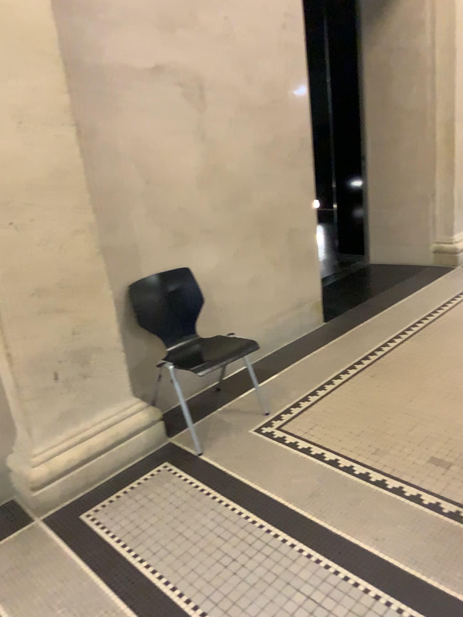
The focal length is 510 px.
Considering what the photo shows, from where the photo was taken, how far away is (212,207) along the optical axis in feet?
10.1

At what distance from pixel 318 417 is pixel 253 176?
1.56 m

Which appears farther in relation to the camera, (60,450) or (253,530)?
(60,450)

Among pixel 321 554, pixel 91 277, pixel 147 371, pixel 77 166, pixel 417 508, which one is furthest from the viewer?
pixel 147 371

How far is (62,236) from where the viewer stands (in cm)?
224

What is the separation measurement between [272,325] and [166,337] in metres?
1.02

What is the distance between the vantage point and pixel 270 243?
11.4 ft

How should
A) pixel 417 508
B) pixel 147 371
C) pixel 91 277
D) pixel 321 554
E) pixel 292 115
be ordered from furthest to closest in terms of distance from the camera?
pixel 292 115 > pixel 147 371 > pixel 91 277 > pixel 417 508 > pixel 321 554

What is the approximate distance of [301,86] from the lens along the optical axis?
3434mm

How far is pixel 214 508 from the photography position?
7.15ft

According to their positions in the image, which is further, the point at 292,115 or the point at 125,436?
the point at 292,115

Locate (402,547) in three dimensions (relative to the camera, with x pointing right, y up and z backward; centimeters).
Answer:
(62, -87, -185)

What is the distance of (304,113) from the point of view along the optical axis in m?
3.50

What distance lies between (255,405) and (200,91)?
5.92 ft

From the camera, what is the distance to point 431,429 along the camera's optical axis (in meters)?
2.52

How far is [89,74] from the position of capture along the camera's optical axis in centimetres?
239

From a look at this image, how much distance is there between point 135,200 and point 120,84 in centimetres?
56

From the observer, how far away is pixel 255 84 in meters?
3.15

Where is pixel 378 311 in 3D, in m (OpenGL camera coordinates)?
(1.17, -0.03, -4.11)

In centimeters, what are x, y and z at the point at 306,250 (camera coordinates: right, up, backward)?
(54, 41, -376)

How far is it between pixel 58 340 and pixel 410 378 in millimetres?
1988

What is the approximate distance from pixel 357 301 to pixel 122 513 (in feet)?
9.52

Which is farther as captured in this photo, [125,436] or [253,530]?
[125,436]
